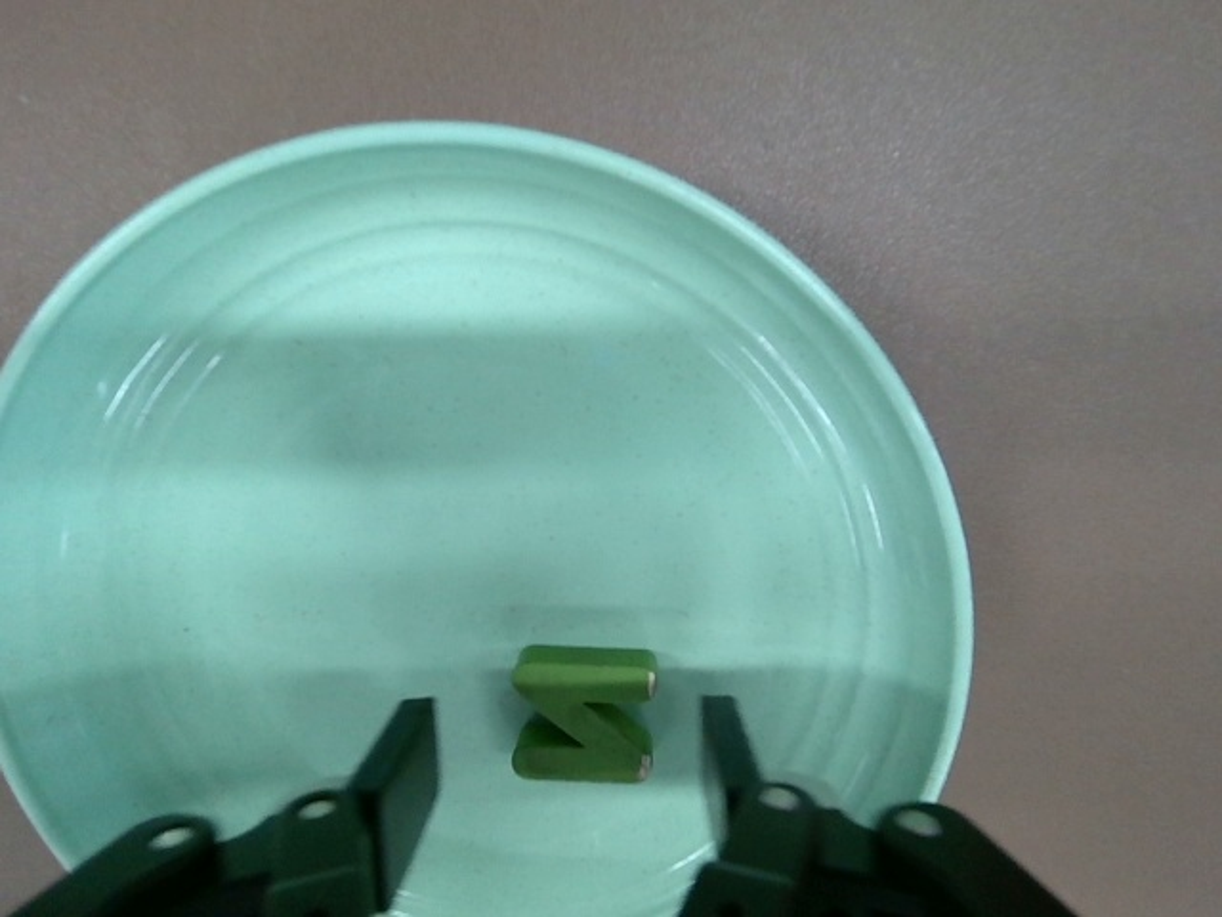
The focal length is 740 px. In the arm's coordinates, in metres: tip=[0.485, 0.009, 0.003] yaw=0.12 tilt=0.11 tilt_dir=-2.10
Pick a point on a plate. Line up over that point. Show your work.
Plate: pixel (287, 478)
Going straight down, the gripper lands at: (566, 730)
Gap right in the image ≈ -0.060 m
Gap up in the image ≈ 0.057 m
Image right, in the arm's axes = (cos(yaw), sin(yaw)) = (cos(0.12), sin(0.12)) = (0.993, 0.120)
Image up, in the arm's axes = (-sin(yaw), cos(yaw)) = (-0.120, 0.993)
Move = gap right × image right + gap up × image up = -0.060 × (0.993, 0.120) + 0.057 × (-0.120, 0.993) = (-0.066, 0.049) m
Goal = tip + move = (0.485, 0.009) + (-0.066, 0.049) = (0.419, 0.058) m
Distance to move = √((-0.066)² + 0.049²) = 0.082 m
Lined up to begin with (within 0.02 m)? 0.082 ≥ 0.02, so no
